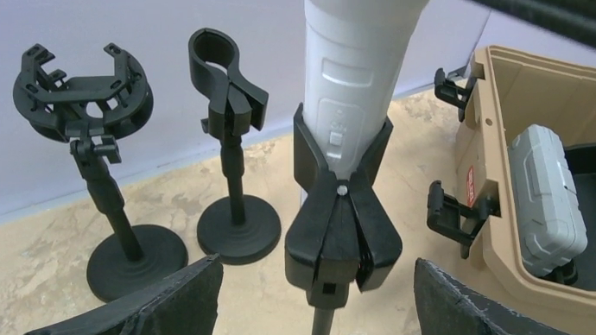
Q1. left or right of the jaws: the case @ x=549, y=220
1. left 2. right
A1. 2.

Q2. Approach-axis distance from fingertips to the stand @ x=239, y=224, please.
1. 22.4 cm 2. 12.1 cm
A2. 1.

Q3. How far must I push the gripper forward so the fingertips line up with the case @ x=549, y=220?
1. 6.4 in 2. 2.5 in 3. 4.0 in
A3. 1.

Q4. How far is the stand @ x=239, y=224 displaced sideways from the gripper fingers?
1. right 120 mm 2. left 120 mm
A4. 2.

